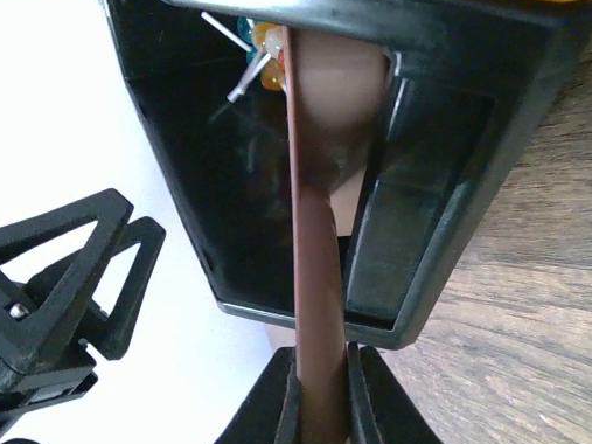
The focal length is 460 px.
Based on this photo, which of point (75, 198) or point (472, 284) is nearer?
point (472, 284)

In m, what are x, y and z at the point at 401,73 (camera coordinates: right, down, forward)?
(0.016, -0.023, 0.068)

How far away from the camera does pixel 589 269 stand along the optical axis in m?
0.108

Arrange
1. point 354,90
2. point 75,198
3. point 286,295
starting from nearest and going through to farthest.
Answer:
point 354,90 < point 286,295 < point 75,198

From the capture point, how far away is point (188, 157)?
0.622 feet

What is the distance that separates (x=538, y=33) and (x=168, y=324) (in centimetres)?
58.9

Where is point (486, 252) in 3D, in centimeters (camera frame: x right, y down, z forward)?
(6.1, 1.0, 14.2)

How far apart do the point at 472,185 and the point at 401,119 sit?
18 mm

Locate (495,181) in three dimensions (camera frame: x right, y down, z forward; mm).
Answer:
(36, -7, 80)

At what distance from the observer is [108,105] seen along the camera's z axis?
563 mm

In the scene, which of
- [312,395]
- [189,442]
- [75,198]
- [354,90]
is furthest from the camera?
[189,442]

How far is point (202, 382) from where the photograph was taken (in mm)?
606

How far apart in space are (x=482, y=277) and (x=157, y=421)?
553mm

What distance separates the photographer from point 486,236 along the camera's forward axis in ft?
0.459

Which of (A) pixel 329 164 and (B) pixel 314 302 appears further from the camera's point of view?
(A) pixel 329 164

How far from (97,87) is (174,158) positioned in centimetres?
43.9

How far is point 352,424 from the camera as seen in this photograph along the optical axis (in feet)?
0.243

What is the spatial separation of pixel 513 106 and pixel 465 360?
0.442 feet

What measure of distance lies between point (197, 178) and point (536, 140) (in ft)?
0.401

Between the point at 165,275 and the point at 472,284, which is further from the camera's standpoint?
the point at 165,275

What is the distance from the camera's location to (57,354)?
0.197 metres

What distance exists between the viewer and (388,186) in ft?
0.290

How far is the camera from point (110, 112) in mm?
564
